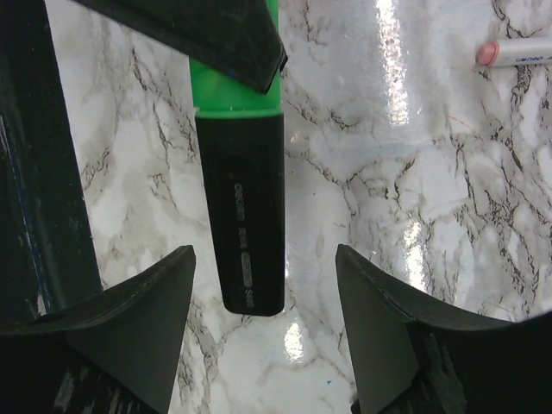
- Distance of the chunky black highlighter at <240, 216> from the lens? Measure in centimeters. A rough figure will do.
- Approximately 11 centimeters
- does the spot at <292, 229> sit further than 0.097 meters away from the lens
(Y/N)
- Y
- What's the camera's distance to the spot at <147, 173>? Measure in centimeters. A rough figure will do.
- Approximately 25 centimeters
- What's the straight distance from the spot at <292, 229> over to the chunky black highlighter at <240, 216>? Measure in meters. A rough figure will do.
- Approximately 0.13 meters
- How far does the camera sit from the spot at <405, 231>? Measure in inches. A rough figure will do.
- Approximately 8 inches
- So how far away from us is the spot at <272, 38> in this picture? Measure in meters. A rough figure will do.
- Approximately 0.08 meters
